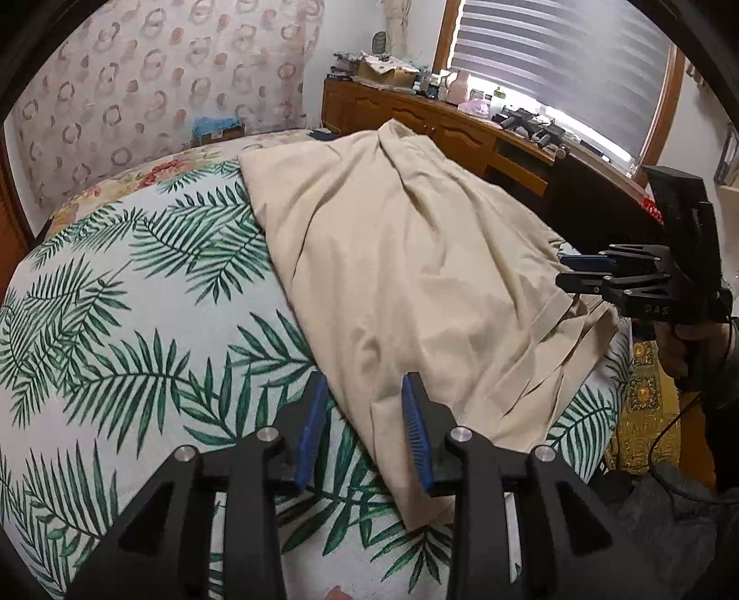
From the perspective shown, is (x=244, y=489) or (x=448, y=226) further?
(x=448, y=226)

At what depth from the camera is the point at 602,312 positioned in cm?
20.0

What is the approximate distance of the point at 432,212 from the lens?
0.735 ft

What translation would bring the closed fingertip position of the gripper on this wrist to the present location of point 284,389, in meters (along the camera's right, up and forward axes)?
(-0.043, -0.008, 0.010)

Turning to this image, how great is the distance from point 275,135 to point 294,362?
1.443 meters

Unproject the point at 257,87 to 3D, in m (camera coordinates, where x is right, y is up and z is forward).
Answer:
(-0.756, 1.519, 1.417)

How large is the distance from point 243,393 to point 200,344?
0.145 ft

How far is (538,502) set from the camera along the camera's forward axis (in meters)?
0.050

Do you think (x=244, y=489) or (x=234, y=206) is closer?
(x=244, y=489)

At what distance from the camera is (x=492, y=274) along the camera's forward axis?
19.4cm

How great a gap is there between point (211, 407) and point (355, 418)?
7.5 cm

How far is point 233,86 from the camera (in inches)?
51.63

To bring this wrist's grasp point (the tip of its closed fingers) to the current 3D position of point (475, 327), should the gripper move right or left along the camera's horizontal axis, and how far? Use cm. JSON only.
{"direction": "right", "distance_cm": 6.2}

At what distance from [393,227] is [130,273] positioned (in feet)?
0.718

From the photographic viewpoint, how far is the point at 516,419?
139 millimetres

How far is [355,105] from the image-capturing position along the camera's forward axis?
5.220 ft

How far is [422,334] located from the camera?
142 millimetres

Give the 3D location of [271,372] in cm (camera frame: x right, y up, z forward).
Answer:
(-5.2, -3.5, 14.6)

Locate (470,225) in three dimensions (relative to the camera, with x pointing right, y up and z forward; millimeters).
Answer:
(90, 71, 228)

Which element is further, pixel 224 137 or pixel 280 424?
pixel 224 137

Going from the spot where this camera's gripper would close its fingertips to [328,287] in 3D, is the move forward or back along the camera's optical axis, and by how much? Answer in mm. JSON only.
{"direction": "forward", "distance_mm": 43}

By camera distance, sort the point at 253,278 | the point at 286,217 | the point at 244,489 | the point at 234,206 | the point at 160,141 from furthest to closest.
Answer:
1. the point at 160,141
2. the point at 234,206
3. the point at 286,217
4. the point at 253,278
5. the point at 244,489

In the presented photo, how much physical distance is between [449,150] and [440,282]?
1372 mm

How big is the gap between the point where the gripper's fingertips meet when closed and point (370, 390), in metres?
0.009

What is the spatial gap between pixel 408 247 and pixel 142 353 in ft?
0.632

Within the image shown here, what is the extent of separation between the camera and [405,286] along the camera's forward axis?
16.6 cm

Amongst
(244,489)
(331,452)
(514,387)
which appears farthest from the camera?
(514,387)
